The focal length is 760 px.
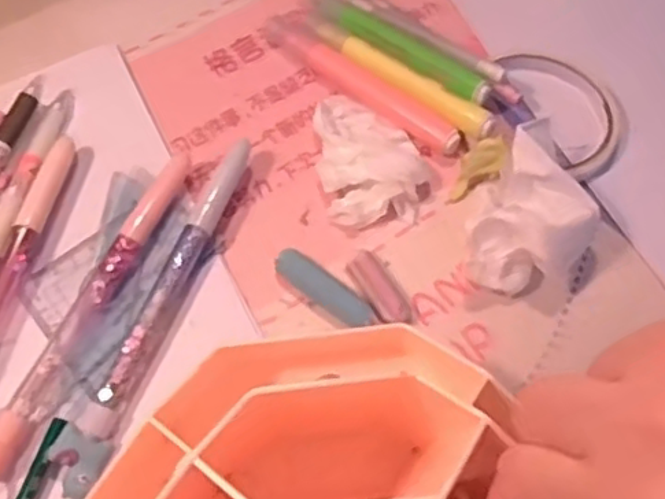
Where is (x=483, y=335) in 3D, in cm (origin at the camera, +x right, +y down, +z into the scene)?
(7.3, 4.1, 37.1)

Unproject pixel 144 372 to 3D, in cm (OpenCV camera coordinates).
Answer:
(-8.6, 5.6, 35.9)

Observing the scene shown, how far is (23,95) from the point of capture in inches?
15.90

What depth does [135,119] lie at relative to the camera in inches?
16.78

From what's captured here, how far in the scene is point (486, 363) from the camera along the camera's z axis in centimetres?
36.6

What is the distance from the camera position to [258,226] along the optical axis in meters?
0.398

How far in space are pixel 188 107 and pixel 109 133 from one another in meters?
0.046

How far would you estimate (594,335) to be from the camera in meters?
0.365

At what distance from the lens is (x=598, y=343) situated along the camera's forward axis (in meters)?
0.362

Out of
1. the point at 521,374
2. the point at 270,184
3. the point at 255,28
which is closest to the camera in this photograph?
the point at 521,374

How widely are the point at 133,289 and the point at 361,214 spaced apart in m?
0.119

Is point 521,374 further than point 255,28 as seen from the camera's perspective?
No

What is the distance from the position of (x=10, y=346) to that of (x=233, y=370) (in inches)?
5.17

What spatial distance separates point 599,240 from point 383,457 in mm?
165

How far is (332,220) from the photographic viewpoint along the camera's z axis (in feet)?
1.303

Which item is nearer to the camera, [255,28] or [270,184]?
[270,184]

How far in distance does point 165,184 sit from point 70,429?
4.96 inches

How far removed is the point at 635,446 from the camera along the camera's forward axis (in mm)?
148

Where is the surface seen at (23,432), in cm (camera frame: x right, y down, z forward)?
(-13.5, 7.9, 34.5)

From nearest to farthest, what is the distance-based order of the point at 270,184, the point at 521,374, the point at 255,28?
the point at 521,374 → the point at 270,184 → the point at 255,28

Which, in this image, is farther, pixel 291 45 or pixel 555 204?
pixel 291 45

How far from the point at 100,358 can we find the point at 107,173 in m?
0.102

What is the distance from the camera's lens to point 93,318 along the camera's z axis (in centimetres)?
37.3
